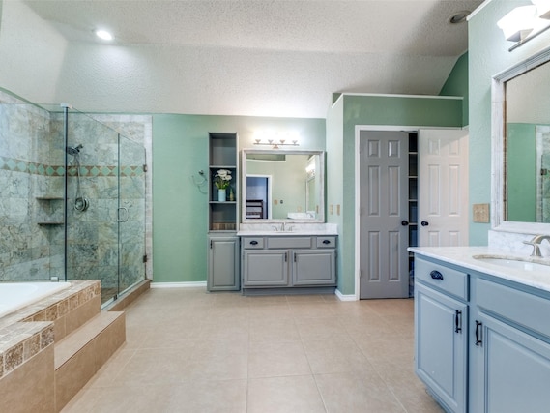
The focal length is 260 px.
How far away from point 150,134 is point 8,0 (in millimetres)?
1737

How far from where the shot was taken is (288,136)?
152 inches

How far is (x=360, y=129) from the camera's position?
10.5 ft

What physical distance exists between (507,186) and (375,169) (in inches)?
64.1

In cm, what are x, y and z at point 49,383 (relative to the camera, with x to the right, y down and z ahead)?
(-115, 91, 137)

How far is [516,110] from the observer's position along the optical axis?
5.24 ft

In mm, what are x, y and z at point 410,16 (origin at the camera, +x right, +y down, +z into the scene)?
(1352, -1892, 2619)

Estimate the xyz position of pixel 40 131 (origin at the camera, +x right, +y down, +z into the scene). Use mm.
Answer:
(-2571, -825, 2925)

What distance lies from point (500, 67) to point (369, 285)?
2456 millimetres

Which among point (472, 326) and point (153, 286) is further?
point (153, 286)

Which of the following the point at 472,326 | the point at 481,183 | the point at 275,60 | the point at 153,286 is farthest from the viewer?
the point at 153,286

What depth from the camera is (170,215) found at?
3.84 meters

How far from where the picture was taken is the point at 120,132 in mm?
3752

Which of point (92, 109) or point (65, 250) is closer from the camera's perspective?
point (65, 250)

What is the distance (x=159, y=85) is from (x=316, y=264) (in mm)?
3076

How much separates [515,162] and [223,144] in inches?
127

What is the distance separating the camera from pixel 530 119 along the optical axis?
1.53m

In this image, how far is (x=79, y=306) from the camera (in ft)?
6.52

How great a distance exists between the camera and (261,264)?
3374 mm

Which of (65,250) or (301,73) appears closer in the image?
(65,250)

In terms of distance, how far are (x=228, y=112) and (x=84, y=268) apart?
272 centimetres

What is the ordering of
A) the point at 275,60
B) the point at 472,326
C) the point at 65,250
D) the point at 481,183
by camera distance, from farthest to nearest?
the point at 275,60, the point at 65,250, the point at 481,183, the point at 472,326

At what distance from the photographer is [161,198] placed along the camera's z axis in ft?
12.6
